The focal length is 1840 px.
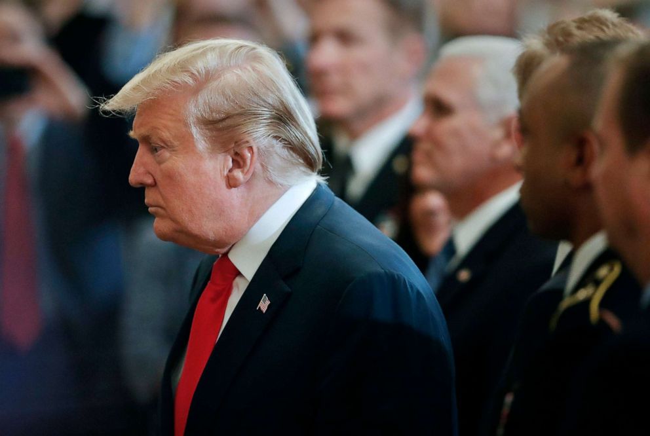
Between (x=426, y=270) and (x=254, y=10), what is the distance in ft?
15.4

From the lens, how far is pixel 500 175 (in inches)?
285

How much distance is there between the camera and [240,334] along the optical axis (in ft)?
15.3

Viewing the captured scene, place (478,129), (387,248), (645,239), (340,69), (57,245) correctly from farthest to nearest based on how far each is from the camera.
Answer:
(57,245), (340,69), (478,129), (387,248), (645,239)

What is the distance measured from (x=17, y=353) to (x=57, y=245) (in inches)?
32.5

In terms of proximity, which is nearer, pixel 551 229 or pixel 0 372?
pixel 551 229

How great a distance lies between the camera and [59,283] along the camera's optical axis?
12.9 m

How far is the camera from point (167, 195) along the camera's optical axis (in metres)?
4.89

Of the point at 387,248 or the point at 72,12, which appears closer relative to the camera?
the point at 387,248

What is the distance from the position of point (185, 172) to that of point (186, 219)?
13 cm

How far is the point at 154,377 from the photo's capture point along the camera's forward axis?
12766 millimetres

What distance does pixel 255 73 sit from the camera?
4891 millimetres

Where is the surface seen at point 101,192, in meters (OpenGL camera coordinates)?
(-1.58, 0.18, -13.01)

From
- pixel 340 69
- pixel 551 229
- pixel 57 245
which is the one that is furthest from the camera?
pixel 57 245

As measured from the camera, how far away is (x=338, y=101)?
1086 cm

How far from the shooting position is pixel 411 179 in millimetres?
8953

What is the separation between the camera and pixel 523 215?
6316 mm

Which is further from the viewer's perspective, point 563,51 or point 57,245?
point 57,245

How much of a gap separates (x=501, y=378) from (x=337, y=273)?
509 mm

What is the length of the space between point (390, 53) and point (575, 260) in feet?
23.7

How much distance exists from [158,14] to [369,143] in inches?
124

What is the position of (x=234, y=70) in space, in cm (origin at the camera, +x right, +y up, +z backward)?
(-24, 39, -488)

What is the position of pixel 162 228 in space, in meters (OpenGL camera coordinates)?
(-0.44, -0.03, -4.95)
